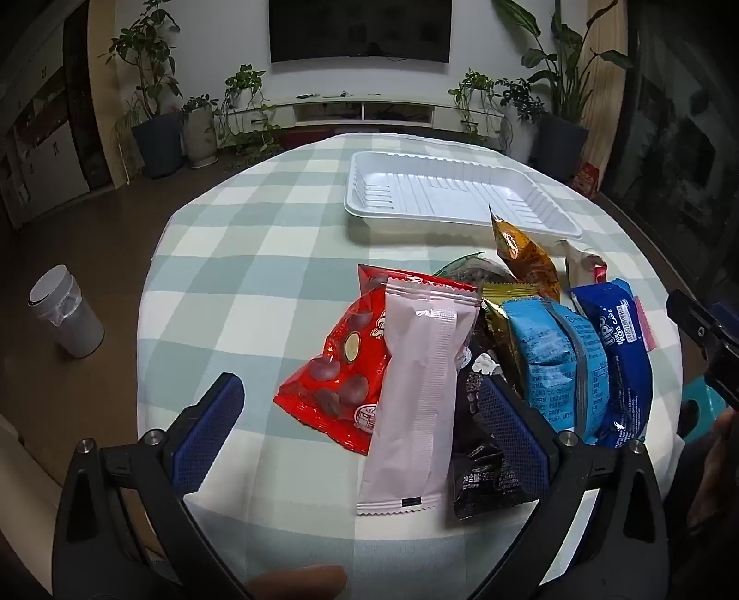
| depth at the surface at 170,107 | 1.57 m |
| camera-to-surface at 299,79 distance | 1.70 m |
| less depth (the surface at 266,76 vs the surface at 469,429) | the surface at 469,429 |
| the surface at 501,400 depth from viewpoint | 0.09 m |
| the surface at 545,111 depth | 1.49 m |
| measured distance the surface at 170,107 to the surface at 299,79 | 1.11 m |
| the surface at 167,352 depth estimate | 0.18 m |
